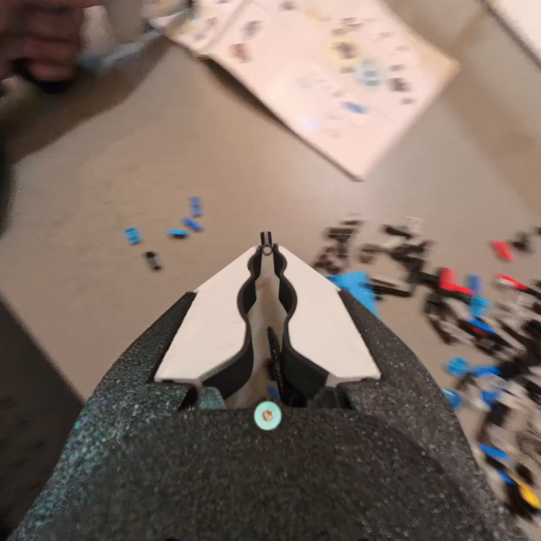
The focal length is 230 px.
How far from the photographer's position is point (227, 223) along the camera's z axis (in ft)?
0.649

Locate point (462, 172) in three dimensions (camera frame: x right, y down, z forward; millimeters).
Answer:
(157, -80, 185)

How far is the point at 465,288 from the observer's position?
0.578 feet

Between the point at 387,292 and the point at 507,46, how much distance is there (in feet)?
0.750

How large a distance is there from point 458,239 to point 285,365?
7.46 inches

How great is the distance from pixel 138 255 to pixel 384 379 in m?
0.208

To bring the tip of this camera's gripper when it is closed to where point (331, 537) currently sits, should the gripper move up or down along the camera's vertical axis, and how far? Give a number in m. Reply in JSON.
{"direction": "down", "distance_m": 0.058}

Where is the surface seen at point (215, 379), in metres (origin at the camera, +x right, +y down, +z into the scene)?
(-0.016, 0.031, 0.065)

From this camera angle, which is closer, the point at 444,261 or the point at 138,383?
the point at 138,383

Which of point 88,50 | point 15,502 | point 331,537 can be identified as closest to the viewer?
point 331,537

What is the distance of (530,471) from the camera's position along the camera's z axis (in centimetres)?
16.1

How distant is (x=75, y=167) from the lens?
0.693ft

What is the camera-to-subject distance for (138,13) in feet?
0.617

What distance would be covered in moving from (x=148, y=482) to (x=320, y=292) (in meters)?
0.075

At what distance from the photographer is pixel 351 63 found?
194mm

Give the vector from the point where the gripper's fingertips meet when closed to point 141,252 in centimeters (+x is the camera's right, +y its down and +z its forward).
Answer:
(-11.4, -0.1, 5.0)

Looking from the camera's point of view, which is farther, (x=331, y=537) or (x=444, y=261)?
(x=444, y=261)

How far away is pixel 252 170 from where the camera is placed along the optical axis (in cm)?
19.9

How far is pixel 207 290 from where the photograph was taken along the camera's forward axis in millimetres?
96

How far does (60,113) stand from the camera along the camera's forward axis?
0.215 metres

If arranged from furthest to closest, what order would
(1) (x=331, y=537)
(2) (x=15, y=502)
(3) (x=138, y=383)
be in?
(2) (x=15, y=502) → (3) (x=138, y=383) → (1) (x=331, y=537)

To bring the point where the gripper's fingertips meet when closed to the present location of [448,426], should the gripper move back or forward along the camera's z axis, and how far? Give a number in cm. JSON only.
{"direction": "back", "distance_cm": 9.9}

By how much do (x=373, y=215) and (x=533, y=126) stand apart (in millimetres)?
145

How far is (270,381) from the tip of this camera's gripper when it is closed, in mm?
111

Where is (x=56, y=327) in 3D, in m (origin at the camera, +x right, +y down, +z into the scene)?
(-0.191, 0.051, 0.203)

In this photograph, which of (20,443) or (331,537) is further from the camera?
(20,443)

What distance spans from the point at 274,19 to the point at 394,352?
26.8 cm
